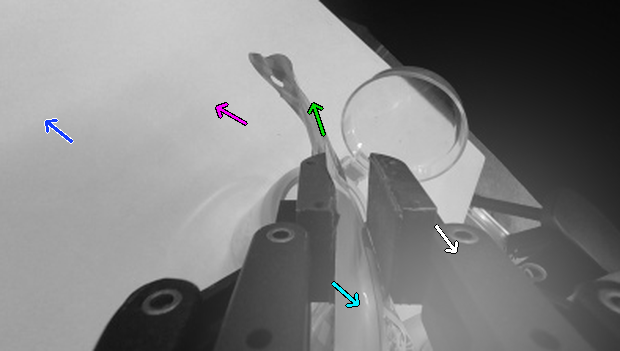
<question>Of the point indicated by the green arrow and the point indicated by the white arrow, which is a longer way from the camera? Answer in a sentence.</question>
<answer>From the camera's viewpoint, the farther of the point indicated by the green arrow and the point indicated by the white arrow is the point indicated by the green arrow.</answer>
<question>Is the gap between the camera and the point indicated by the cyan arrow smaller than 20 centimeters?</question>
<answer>Yep.</answer>
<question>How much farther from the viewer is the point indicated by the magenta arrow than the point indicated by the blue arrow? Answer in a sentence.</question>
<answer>The extra depth of the point indicated by the magenta arrow over the point indicated by the blue arrow is 7.0 centimeters.</answer>
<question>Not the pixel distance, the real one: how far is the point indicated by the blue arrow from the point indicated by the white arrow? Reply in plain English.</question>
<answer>Straight-line distance, the point indicated by the blue arrow to the point indicated by the white arrow: 31.1 centimeters.</answer>
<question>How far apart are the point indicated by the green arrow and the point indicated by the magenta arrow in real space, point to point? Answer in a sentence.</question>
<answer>Taking depth into account, the point indicated by the green arrow and the point indicated by the magenta arrow are 11.1 centimeters apart.</answer>
